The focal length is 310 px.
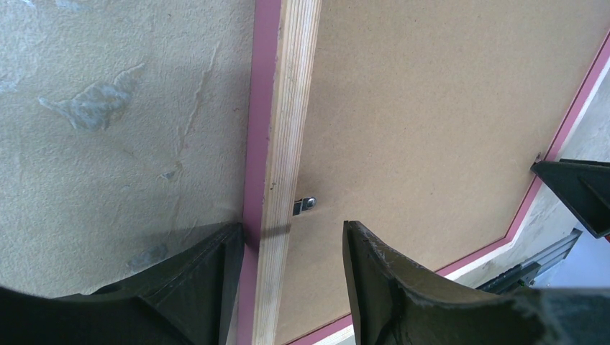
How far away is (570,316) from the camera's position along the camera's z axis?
0.101 feet

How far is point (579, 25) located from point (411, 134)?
18.6cm

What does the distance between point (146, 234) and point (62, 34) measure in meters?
0.08

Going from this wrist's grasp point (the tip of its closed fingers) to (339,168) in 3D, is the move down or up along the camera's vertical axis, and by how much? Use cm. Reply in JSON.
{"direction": "up", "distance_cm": 2.9}

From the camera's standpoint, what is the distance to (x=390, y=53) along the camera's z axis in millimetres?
149

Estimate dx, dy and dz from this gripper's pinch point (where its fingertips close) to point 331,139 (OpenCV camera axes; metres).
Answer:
(0.018, -0.043, 0.005)

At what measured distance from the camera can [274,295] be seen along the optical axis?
16.0 cm

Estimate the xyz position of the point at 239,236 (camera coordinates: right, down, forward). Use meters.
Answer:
(-0.031, 0.027, 0.138)

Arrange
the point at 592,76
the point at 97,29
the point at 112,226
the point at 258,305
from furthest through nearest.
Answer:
the point at 592,76 → the point at 258,305 → the point at 112,226 → the point at 97,29

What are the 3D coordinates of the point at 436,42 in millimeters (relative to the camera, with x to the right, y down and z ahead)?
(67, -71, 163)

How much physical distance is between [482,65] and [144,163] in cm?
20.0

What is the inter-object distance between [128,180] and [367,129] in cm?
11.3

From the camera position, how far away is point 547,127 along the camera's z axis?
292mm

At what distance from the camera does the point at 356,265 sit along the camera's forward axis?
0.12 metres

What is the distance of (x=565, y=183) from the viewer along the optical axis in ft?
0.95

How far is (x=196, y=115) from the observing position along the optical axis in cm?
11.6

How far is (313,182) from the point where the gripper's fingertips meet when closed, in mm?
26

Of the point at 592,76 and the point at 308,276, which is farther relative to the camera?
the point at 592,76

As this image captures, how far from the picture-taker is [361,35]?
136 mm

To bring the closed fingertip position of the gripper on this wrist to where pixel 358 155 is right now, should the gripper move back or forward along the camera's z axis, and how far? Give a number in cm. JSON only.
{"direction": "forward", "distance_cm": 2.0}

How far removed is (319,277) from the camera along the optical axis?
19.5 cm

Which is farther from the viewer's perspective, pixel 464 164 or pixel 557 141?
pixel 557 141

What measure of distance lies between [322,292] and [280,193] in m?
0.10

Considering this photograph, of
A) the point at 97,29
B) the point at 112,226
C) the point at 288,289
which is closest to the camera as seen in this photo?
the point at 97,29

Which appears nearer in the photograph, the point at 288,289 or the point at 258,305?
the point at 258,305

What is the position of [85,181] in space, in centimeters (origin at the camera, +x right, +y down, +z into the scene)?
(-7.8, 0.2, 10.6)

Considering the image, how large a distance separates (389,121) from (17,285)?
0.17 meters
